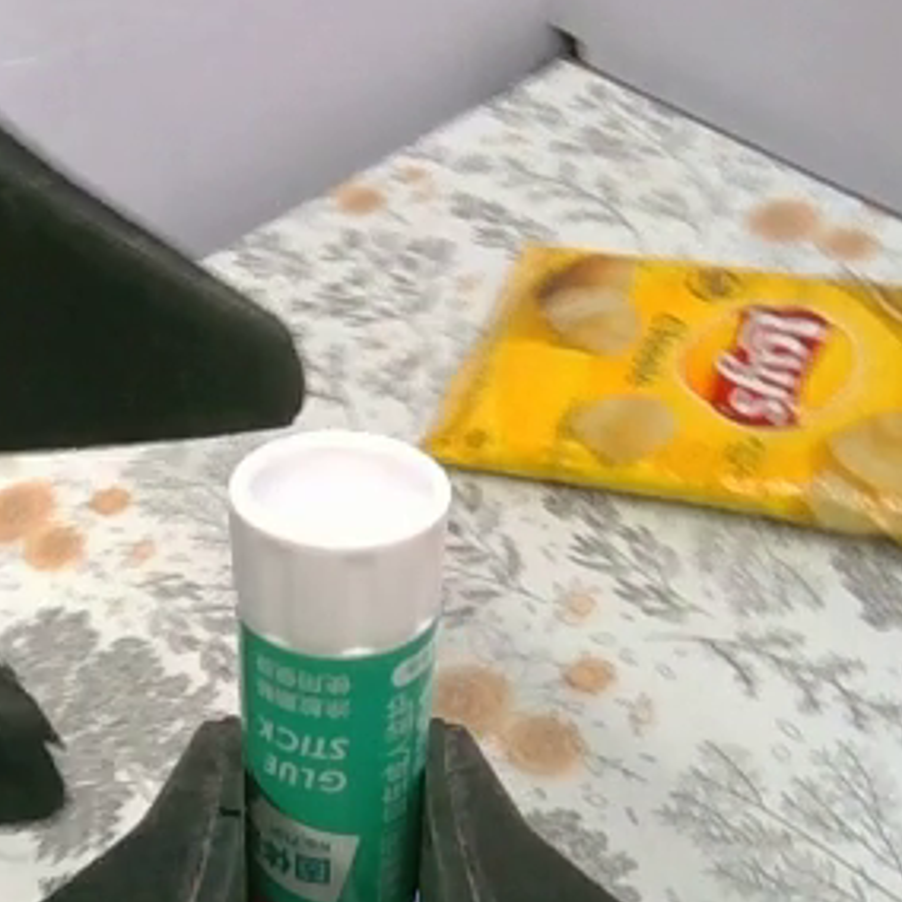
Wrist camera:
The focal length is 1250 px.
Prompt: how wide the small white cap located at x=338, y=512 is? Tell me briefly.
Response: 1.8 centimeters wide.

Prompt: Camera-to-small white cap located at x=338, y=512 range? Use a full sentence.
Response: The small white cap located at x=338, y=512 sits about 10.8 centimeters away.

